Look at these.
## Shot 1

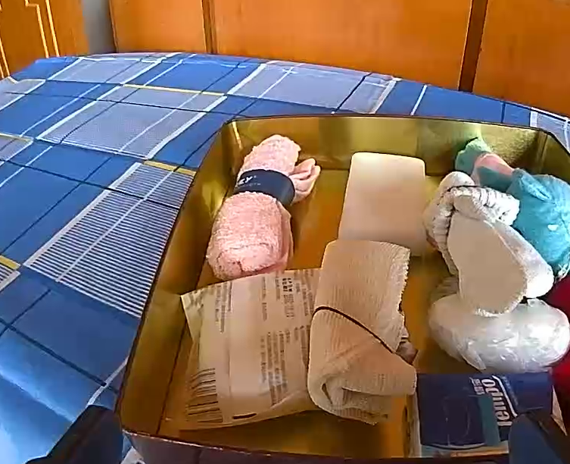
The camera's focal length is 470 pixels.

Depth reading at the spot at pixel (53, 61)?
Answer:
73.2 centimeters
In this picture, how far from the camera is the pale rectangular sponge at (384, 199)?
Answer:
32.1 centimeters
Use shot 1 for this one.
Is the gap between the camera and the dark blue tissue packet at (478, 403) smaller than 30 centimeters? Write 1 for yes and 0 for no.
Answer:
1
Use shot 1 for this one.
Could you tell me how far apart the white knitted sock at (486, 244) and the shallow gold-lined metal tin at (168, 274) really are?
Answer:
16.9 centimeters
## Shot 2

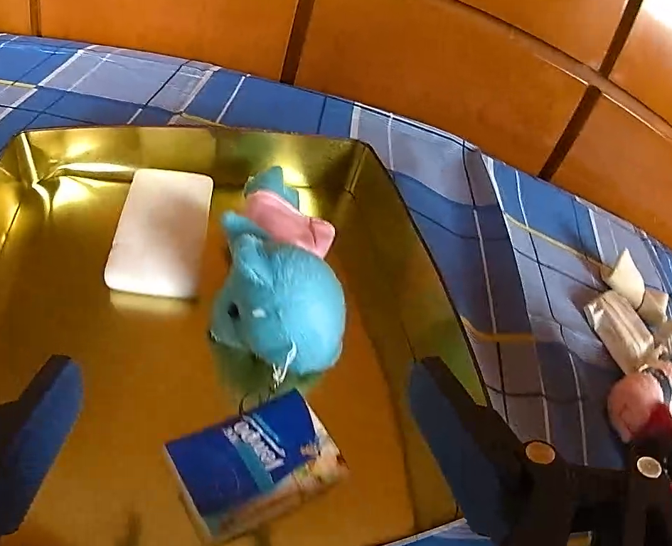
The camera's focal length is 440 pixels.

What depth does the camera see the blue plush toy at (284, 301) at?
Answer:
20.1 centimeters
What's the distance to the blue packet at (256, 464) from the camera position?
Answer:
18.1 centimeters
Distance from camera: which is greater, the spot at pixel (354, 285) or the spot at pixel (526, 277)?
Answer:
the spot at pixel (526, 277)
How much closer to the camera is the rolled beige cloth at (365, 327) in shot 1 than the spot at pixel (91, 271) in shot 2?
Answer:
3.7 centimeters
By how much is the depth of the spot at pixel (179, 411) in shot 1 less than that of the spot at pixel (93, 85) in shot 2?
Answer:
15.8 centimeters
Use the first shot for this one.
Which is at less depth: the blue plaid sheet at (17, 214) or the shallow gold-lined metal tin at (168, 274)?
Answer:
the shallow gold-lined metal tin
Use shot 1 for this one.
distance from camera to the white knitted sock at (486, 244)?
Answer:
22.6 centimeters
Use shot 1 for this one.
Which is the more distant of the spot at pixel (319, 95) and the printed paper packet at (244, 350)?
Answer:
the spot at pixel (319, 95)
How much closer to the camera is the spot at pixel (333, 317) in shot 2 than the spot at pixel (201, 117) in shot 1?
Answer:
27.1 centimeters
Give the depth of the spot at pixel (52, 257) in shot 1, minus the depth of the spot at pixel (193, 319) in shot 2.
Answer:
7.5 centimeters
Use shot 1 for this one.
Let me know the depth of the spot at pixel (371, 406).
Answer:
18.5 centimeters
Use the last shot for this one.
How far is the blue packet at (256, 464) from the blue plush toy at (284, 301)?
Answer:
7.7 centimeters
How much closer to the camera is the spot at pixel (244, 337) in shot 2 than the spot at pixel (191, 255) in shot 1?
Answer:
7.1 centimeters
